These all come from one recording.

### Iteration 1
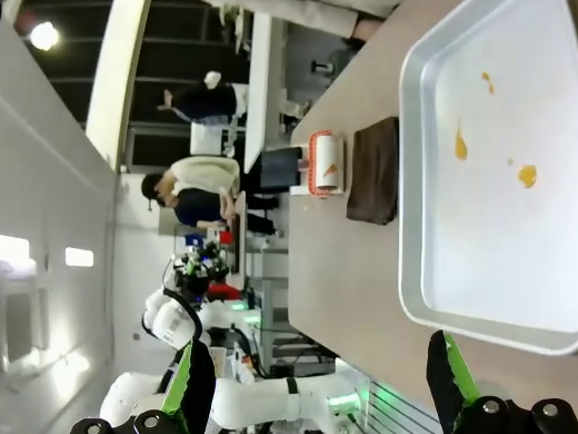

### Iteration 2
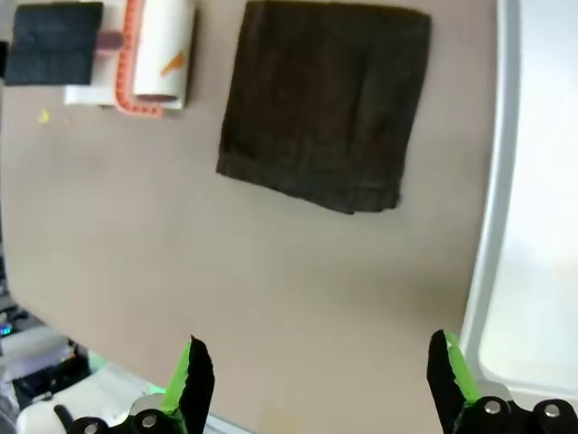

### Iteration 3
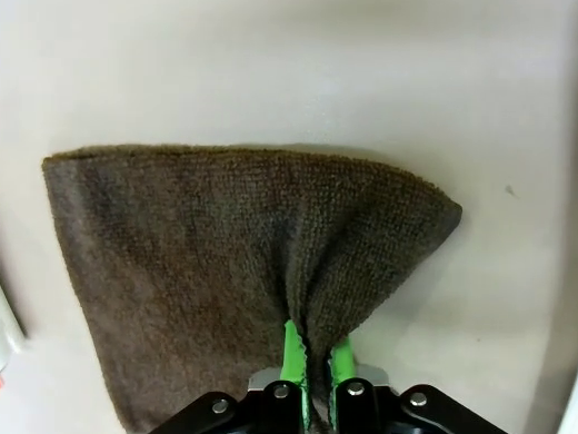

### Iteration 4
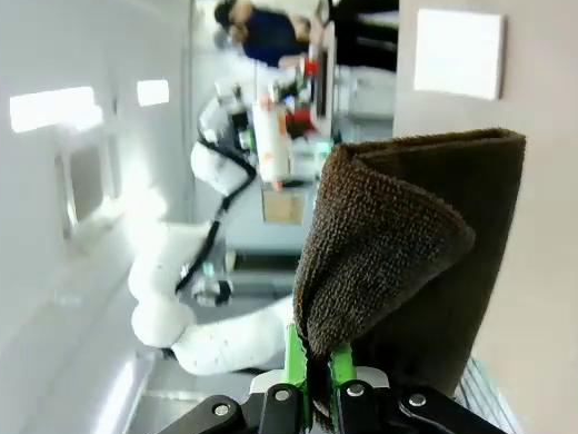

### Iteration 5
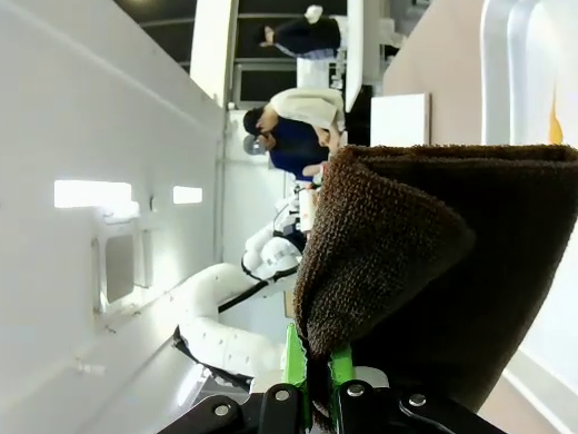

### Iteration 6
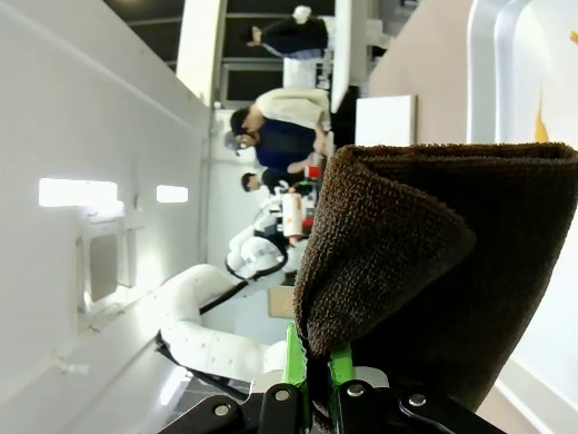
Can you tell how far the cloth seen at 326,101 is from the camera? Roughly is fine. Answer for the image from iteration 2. I'd say 0.3 m.
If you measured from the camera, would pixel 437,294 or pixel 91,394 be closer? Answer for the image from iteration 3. It looks like pixel 437,294 is nearer.
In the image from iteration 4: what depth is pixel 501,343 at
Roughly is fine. The camera is 0.4 m from pixel 501,343.
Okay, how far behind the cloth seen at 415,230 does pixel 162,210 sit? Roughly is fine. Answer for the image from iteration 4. 4.5 m, approximately.
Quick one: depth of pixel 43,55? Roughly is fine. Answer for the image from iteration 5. It's about 2.0 m away.
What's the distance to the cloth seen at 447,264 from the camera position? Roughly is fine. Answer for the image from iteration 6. I'd estimate 0.1 m.
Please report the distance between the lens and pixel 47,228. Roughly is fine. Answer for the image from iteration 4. Roughly 2.3 m from the viewpoint.
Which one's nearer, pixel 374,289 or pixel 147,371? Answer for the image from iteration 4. Pixel 374,289 is nearer the lens.
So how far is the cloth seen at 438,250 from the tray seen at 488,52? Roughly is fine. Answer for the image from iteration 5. 0.3 m or so.
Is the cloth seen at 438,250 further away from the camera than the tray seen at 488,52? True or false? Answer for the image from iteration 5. False
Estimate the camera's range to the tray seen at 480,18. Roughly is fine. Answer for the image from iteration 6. I'd estimate 0.3 m.
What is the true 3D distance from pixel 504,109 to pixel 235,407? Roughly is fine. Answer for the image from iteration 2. About 0.4 m apart.
